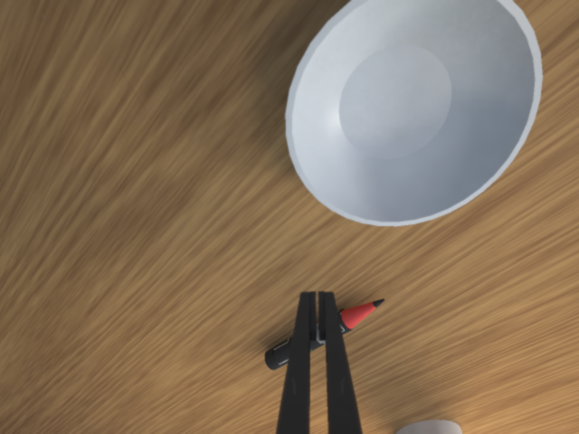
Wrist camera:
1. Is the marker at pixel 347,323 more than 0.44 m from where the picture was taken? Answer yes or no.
no
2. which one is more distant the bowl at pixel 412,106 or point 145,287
point 145,287
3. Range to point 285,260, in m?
0.238 m
